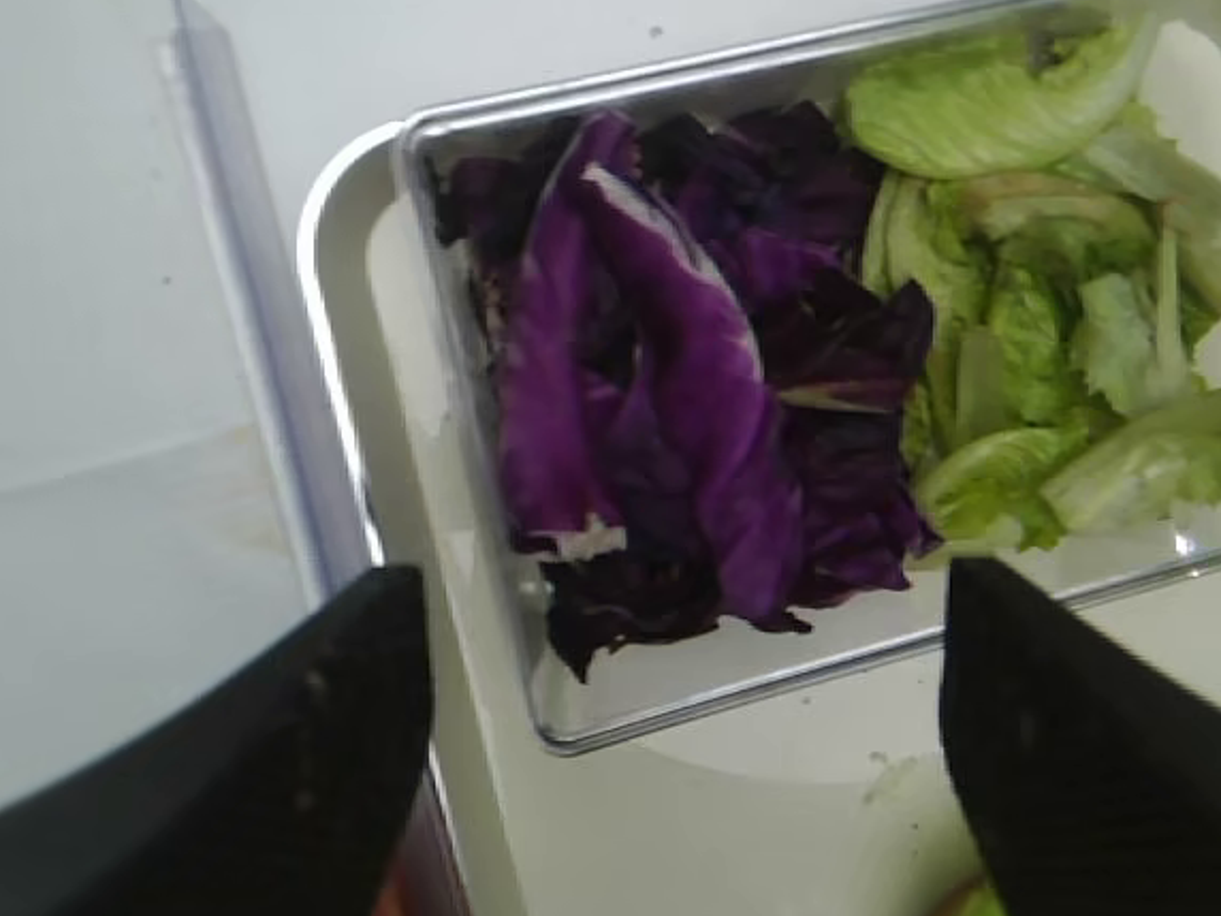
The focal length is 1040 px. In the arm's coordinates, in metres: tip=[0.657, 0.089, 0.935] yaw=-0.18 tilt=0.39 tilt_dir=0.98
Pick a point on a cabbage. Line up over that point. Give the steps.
Cabbage: at (1012, 97)
Where the gripper would land: (599, 516)
Gap right in the image ≈ 0.099 m
Gap up in the image ≈ 0.095 m
Image right, in the arm's axes = (cos(yaw), sin(yaw)) = (cos(-0.18), sin(-0.18)) = (0.984, -0.179)
Image up, in the arm's axes = (-sin(yaw), cos(yaw)) = (0.179, 0.984)
Move = gap right * image right + gap up * image up = 0.099 * (0.984, -0.179) + 0.095 * (0.179, 0.984) = (0.114, 0.076) m
New position = tip + move = (0.657, 0.089) + (0.114, 0.076) = (0.771, 0.165) m
Length of the move = sqrt(0.114^2 + 0.076^2) = 0.137 m
Lined up before the move (within 0.02 m)? 0.137 >= 0.02, so no
